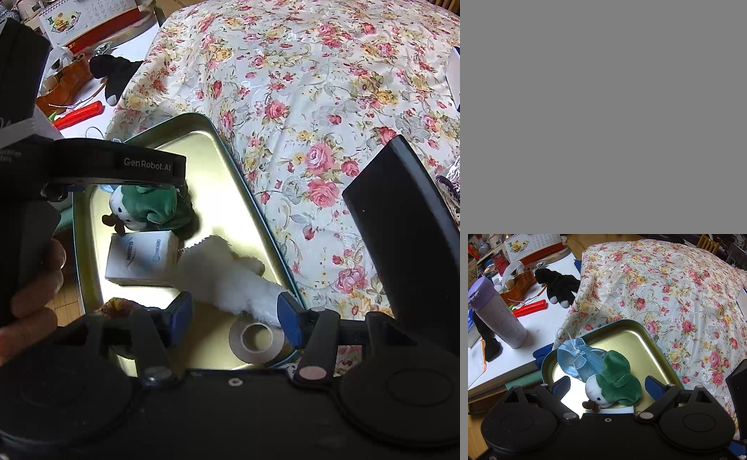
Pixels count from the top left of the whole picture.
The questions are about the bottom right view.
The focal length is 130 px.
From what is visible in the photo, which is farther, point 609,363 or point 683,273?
point 683,273

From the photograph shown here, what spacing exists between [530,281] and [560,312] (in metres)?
0.213

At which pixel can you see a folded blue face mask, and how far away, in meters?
[577,357], 0.184 meters

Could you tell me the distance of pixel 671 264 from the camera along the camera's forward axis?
261mm

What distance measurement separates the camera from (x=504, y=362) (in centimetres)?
24.1

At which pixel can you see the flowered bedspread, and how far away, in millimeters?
(668, 291), 222 millimeters

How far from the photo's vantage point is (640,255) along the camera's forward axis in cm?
28.8

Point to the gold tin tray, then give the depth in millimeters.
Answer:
[635,341], 246 millimeters

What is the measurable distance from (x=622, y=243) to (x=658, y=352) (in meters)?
0.376

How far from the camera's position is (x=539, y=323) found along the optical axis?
28.7cm

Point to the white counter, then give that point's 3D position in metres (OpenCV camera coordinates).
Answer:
(541, 321), at (-0.169, -0.066, 0.290)

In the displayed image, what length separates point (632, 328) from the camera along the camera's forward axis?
0.249 metres

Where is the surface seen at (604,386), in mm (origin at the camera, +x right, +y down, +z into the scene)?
(-6, 50, 163)

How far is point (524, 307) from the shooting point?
291mm

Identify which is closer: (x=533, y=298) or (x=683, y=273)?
(x=683, y=273)

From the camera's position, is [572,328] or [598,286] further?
[598,286]

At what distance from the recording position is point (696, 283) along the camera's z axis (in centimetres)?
22.5

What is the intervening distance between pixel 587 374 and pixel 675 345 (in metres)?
0.151

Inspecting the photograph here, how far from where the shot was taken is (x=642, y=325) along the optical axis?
0.735 feet

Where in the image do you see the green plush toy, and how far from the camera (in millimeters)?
(616, 383), 163 millimeters

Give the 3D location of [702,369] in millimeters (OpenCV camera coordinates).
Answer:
(148, 35, 166)
